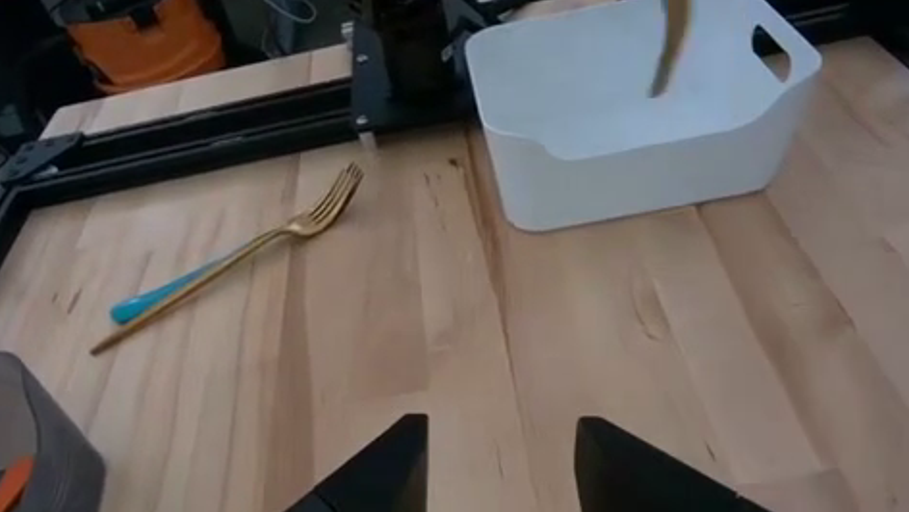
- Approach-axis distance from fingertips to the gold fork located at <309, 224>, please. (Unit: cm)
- Roughly 36.2 cm
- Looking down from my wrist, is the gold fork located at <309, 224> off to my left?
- Yes
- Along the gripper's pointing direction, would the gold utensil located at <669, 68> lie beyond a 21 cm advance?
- Yes
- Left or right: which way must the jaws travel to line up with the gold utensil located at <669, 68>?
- Right
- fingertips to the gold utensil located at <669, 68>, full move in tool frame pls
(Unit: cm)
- 14.7 cm right, 9.0 cm up, 40.9 cm forward
